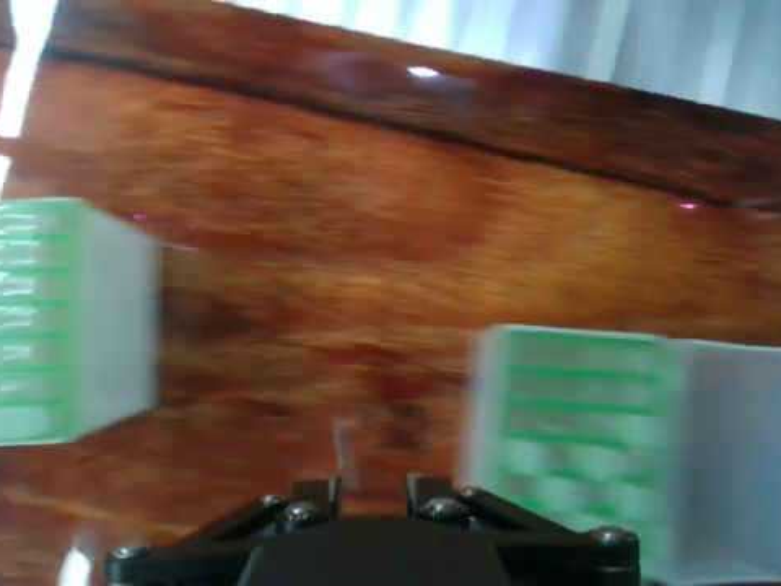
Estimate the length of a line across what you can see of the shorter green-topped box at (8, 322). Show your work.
Real size ~ 12.1 cm
Opposite edges: (6, 203), (11, 444)
Size in the image = sqrt((11 - 6)**2 + (444 - 203)**2) = 241 px
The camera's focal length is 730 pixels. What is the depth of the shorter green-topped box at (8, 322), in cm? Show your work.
Distance from the camera = focal length * real size / size in the image = 730 * 12.1 / 241 = 36.7 cm
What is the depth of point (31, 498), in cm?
50.2
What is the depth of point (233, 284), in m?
0.510
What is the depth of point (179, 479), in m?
0.504
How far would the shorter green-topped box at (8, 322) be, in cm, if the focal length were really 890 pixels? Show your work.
Distance from the camera = focal length * real size / size in the image = 890 * 12.1 / 241 = 44.7 cm
